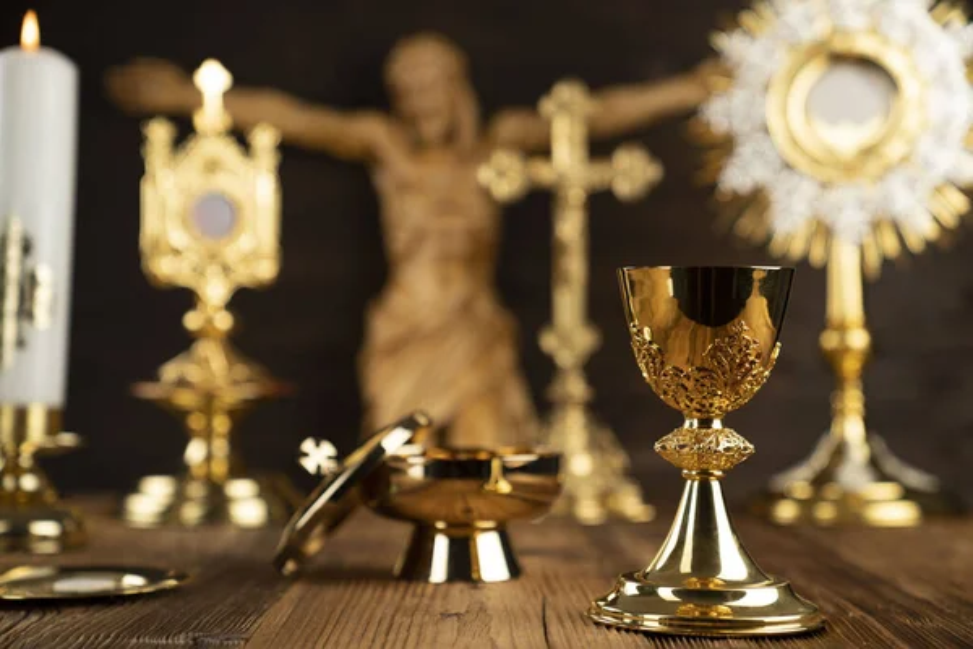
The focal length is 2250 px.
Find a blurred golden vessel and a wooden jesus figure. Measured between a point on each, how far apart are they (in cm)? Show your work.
Blurred golden vessel: at (462, 508), depth ≈ 137.5 cm
Wooden jesus figure: at (424, 224), depth ≈ 214.8 cm
Difference in the image plane ≈ 21.2 cm
Depth difference = 214.8 - 137.5 = 77.3 cm
Distance = √(difference in the image plane² + depth difference²) = √(21.2² + 77.3²) = 80.2 cm
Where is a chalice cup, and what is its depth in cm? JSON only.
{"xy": [706, 386], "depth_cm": 125.3}
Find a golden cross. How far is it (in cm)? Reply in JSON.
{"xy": [570, 294], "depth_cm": 198.1}
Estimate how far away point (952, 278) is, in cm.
225.3
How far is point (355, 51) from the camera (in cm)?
227.3
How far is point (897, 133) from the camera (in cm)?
186.0
